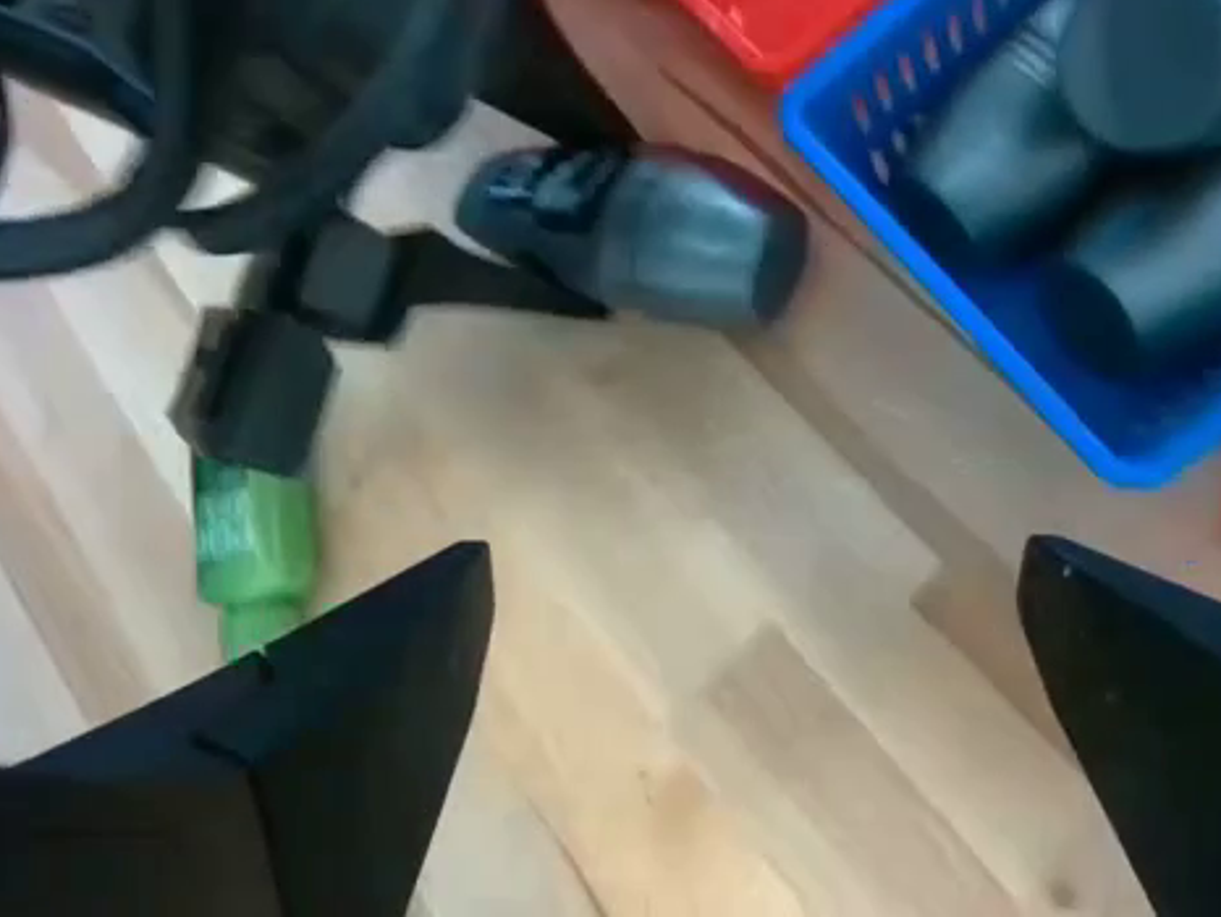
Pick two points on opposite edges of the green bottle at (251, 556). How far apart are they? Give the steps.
Actual size ~ 3.5 cm
Opposite edges: (196, 559), (317, 553)
Size in pixels = sqrt((317 - 196)**2 + (559 - 553)**2) = 121 px
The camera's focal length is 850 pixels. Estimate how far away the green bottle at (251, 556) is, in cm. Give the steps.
Depth = focal length * actual size / size in pixels = 850 * 3.5 / 121 = 24.6 cm
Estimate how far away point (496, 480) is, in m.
0.262
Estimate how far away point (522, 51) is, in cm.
21.5
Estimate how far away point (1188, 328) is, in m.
0.174
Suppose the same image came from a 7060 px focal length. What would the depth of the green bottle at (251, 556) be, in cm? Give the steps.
Depth = focal length * actual size / size in pixels = 7060 * 3.5 / 121 = 204.2 cm
